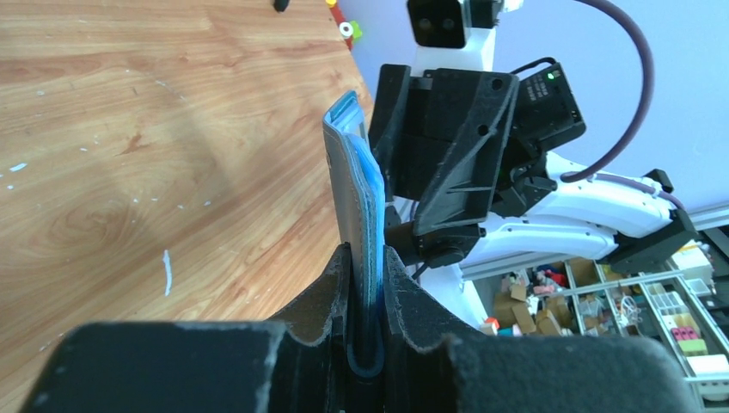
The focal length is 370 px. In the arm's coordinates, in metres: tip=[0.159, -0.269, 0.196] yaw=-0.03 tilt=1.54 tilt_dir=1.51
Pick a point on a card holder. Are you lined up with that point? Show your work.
Card holder: pixel (351, 172)
Going straight down, the gripper lands at: (126, 335)
Offset right in the picture ~ -0.038 m (measured parallel to the ground, though from here the point appears right of the landing spot)
Offset up in the picture ~ 0.005 m
Picture right, in the arm's axes = (cos(yaw), sin(yaw)) = (cos(-0.03), sin(-0.03)) = (1.000, -0.030)
Picture up, in the arm's axes = (-sin(yaw), cos(yaw)) = (0.030, 1.000)
Move = offset right * picture right + offset up * picture up = -0.038 * (1.000, -0.030) + 0.005 * (0.030, 1.000) = (-0.038, 0.006) m
Goal = tip + move = (0.159, -0.269) + (-0.038, 0.006) = (0.121, -0.263) m
Distance to move = sqrt((-0.038)**2 + 0.006**2) = 0.038 m
Lined up (within 0.02 m)? 0.038 >= 0.02, so no
